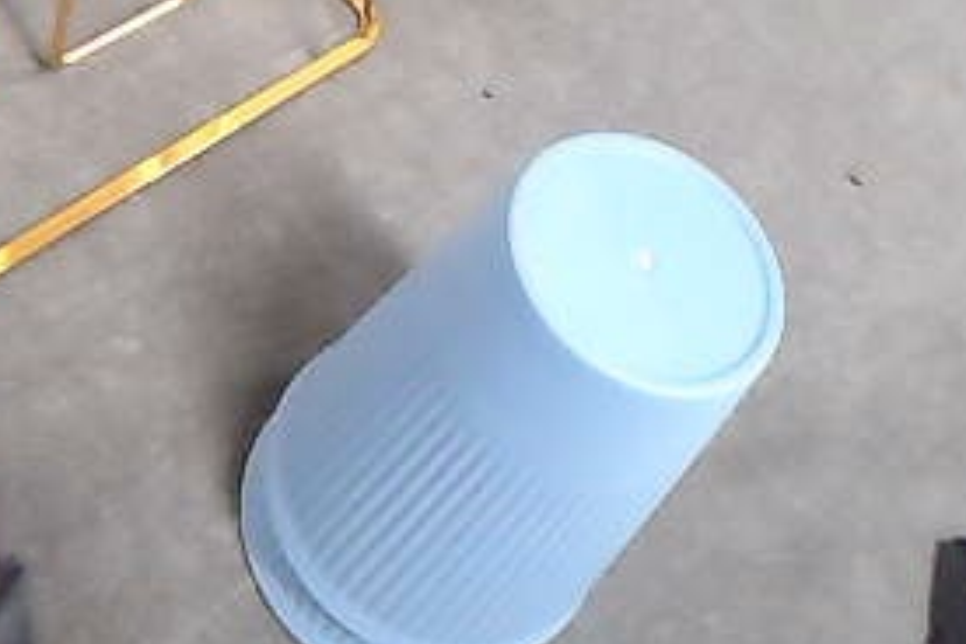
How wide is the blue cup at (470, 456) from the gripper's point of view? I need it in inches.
3 inches
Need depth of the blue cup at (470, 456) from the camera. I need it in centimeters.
30 centimeters
